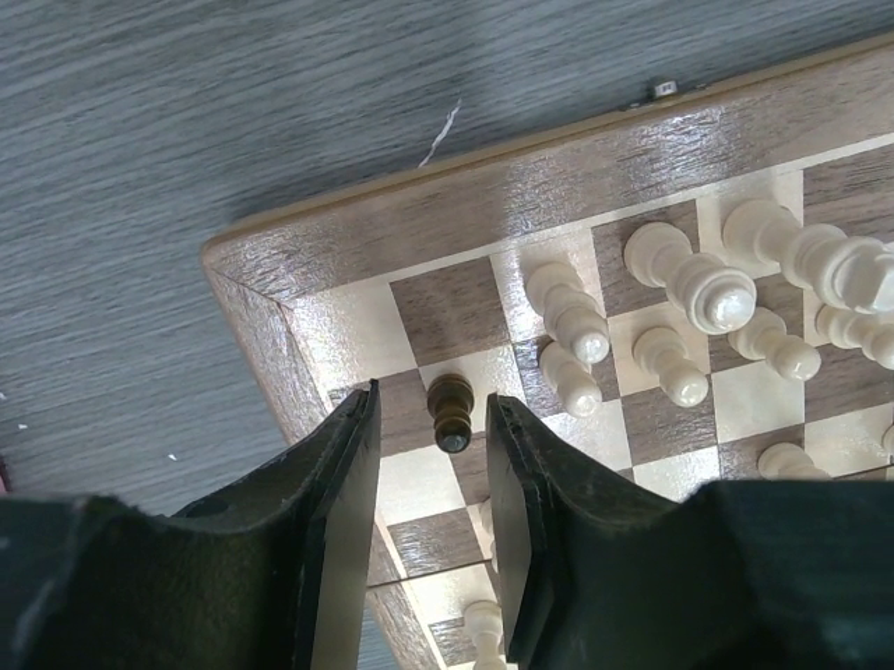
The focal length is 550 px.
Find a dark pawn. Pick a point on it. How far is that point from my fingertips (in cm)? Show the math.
Where the fingertips would meet: pixel (435, 405), depth ≈ 14.9 cm
Dark pawn: pixel (451, 398), depth ≈ 16.6 cm
Ahead = object depth - fingertip depth = 16.6 - 14.9 = 1.7 cm
Right of the fingertips ≈ 0.4 cm
Down from the fingertips ≈ 0.0 cm
Straight-line distance = √(ahead² + right² + down²) = √(1.7² + 0.4² + 0.0²) = 1.7 cm
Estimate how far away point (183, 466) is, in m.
0.218
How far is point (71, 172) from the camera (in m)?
0.169
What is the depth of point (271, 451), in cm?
21.6
